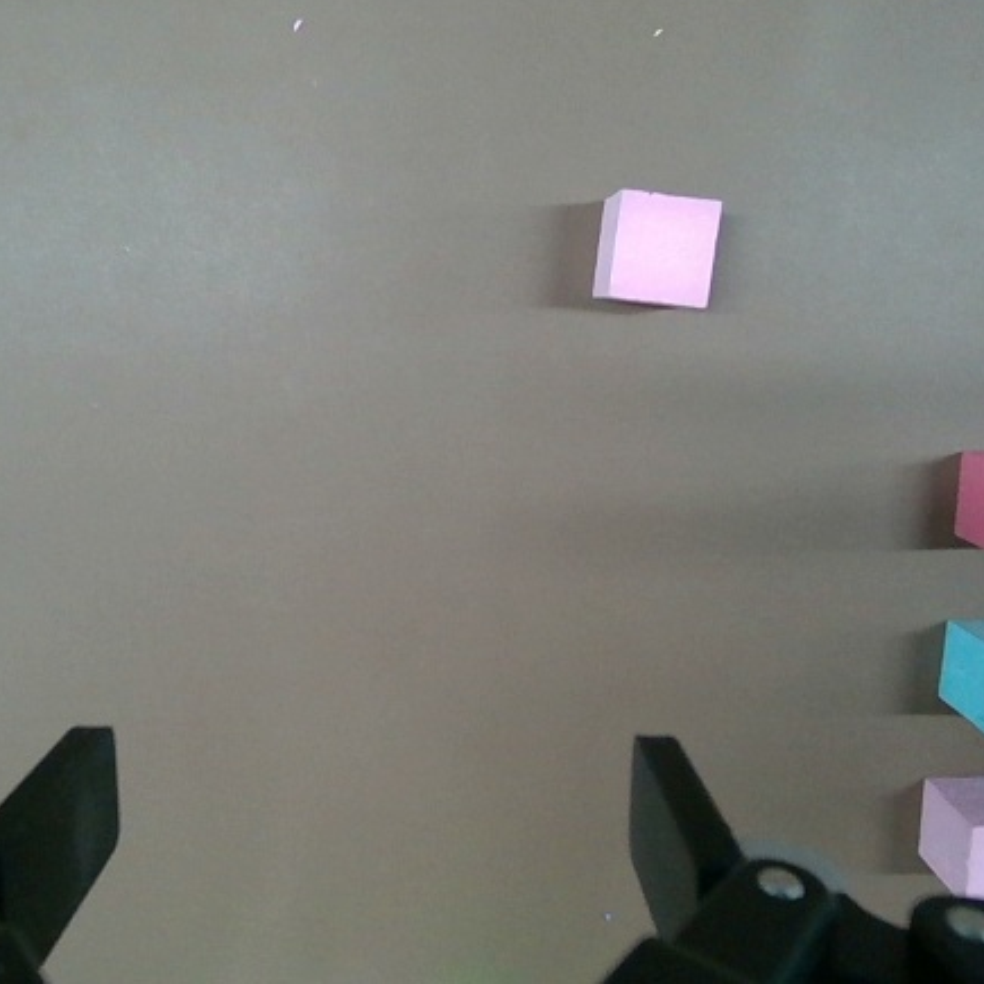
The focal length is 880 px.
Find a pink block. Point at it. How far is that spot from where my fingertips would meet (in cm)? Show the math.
Where the fingertips would meet: at (375, 782), depth: about 16.4 cm
Pink block: at (657, 238), depth: about 51.3 cm
Forward = object depth - fingertip depth = 51.3 - 16.4 = 34.9 cm
Right of the fingertips: about 14.3 cm
Down from the fingertips: about -18.7 cm
Total distance = sqrt(forward^2 + right^2 + down^2) = sqrt(34.9^2 + 14.3^2 + (-18.7)^2) = 42.1 cm
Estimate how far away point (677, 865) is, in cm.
12.2
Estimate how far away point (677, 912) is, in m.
0.125
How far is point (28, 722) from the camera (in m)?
0.639
